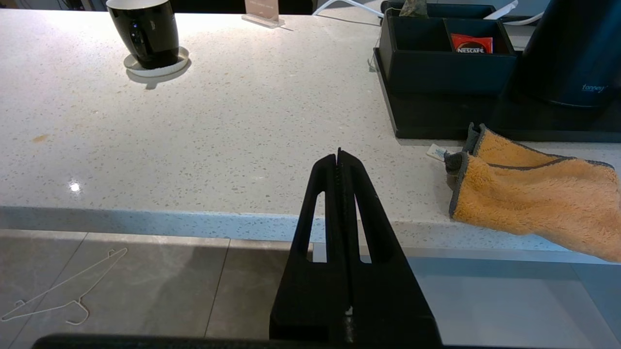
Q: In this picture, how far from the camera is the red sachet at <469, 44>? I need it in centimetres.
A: 45.6 cm.
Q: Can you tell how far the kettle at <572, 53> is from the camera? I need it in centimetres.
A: 39.8 cm.
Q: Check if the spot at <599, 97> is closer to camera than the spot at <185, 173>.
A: No.
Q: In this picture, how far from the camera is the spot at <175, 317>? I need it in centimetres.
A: 105.2 cm.
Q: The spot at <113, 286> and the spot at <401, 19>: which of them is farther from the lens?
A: The spot at <113, 286>.
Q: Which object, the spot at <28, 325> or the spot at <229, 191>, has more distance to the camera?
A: The spot at <28, 325>.
